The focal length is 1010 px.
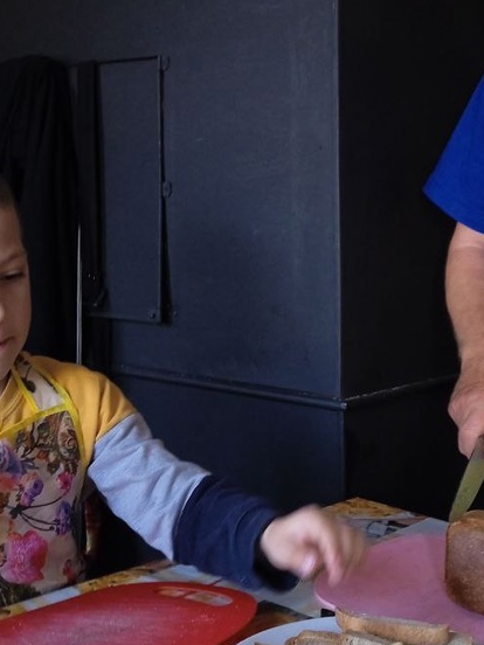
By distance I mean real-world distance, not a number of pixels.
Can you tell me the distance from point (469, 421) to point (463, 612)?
10.7 inches

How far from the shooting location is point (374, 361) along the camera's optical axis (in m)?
1.78

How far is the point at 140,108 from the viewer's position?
199 cm

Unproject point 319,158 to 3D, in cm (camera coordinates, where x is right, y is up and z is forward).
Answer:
(13, 28, 170)

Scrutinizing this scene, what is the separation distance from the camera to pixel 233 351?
1.90 m

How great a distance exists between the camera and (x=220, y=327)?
6.28 feet

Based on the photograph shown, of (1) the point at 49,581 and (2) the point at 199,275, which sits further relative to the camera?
(2) the point at 199,275

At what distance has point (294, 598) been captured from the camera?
3.29ft

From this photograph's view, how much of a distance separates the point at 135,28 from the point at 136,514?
113 centimetres

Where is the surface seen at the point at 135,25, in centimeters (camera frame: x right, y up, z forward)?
(-21, 59, 199)

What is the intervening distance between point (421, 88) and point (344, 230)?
13.2 inches

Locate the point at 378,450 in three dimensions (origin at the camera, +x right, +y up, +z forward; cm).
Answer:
(25, -23, 183)

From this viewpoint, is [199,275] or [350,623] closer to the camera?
[350,623]

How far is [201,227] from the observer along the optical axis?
193 cm

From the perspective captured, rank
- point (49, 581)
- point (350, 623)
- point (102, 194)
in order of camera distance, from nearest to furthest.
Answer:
point (350, 623)
point (49, 581)
point (102, 194)

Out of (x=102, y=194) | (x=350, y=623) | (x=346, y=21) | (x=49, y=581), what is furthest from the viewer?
(x=102, y=194)

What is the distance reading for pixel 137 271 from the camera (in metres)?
2.05

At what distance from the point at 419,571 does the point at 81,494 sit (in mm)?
469

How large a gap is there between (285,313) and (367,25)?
0.52 m

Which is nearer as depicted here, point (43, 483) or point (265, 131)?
point (43, 483)

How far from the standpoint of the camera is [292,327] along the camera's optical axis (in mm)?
1788

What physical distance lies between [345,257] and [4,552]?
0.77 metres

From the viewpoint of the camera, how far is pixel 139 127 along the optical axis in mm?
2005
